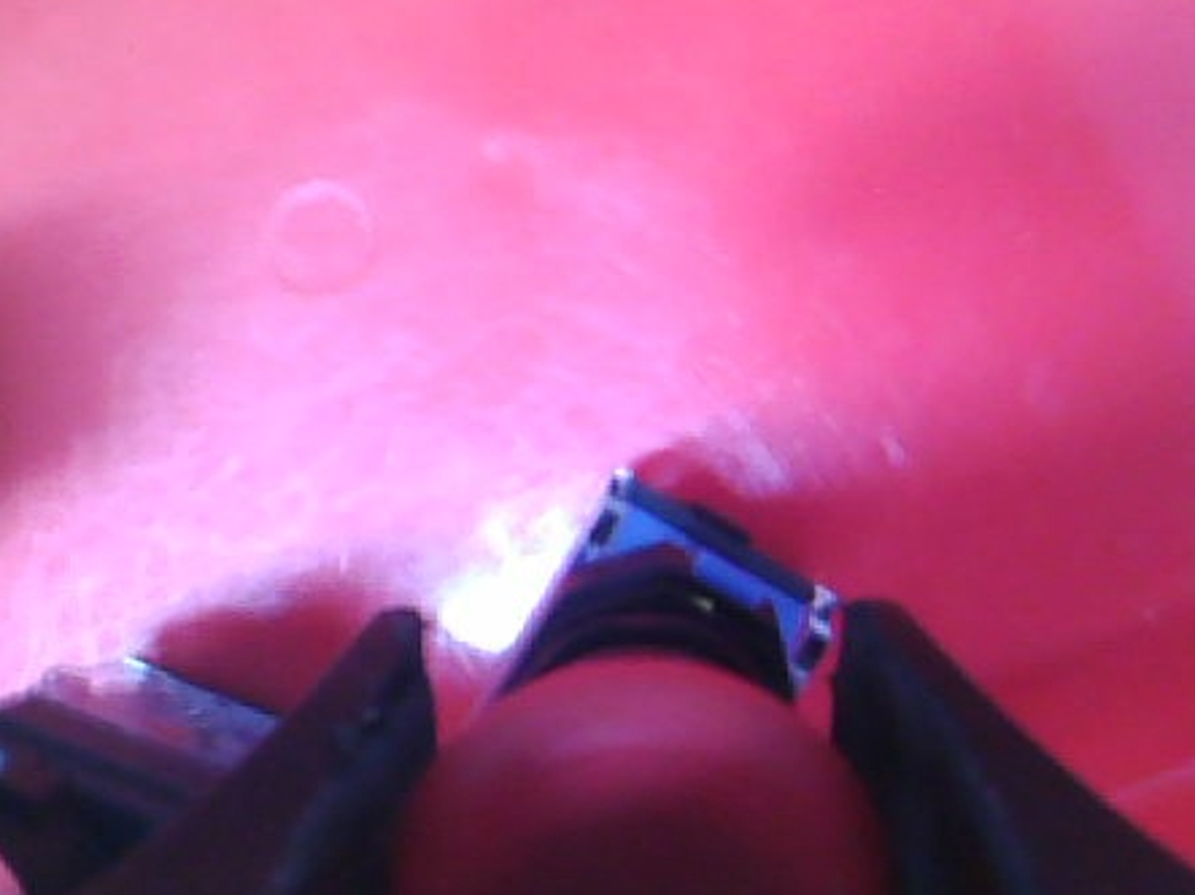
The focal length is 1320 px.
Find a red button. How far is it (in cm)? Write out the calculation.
Location: (646, 855)
Edge pixels: (403, 842), (880, 842)
Apparent size = 880 − 403 = 477 px
Physical size ≈ 3.3 cm
Depth = focal length × physical size / apparent size = 1320 × 3.3 / 477 = 9.1 cm
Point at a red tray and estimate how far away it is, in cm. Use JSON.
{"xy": [667, 141], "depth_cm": 18.1}
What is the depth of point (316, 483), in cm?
18.3
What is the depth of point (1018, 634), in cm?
17.1
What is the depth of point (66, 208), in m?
0.190
